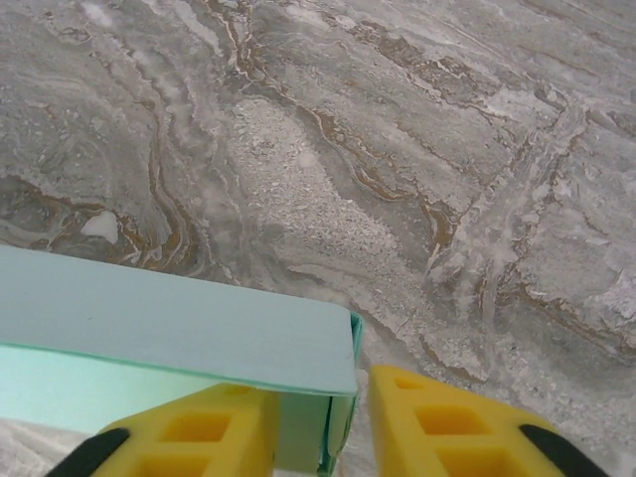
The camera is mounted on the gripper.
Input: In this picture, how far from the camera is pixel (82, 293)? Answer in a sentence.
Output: The camera is separated from pixel (82, 293) by 9.4 cm.
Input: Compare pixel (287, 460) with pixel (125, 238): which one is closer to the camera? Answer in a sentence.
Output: Weighing pixel (287, 460) against pixel (125, 238) for camera distance, the nearer is pixel (287, 460).
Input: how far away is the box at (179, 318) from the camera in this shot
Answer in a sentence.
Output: The distance from the camera to the box at (179, 318) is 9.0 cm.
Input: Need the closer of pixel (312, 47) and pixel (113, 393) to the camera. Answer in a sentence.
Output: Looking at pixel (312, 47) and pixel (113, 393), the camera sits closer to pixel (113, 393).
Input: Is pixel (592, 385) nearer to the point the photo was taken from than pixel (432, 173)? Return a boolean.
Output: True
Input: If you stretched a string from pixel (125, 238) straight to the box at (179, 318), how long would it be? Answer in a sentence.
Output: From pixel (125, 238) to the box at (179, 318) it is 15.2 cm.
